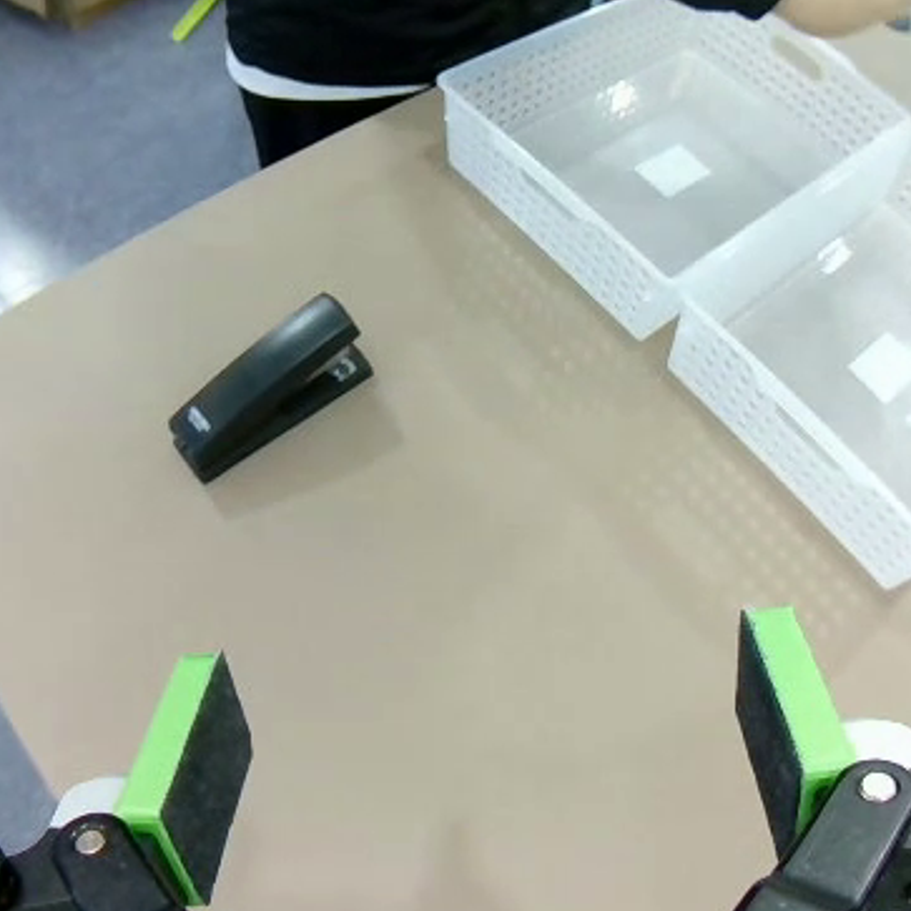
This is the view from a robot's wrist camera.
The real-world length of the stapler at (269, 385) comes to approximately 0.115 m.
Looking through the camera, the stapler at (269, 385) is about 0.475 m away.
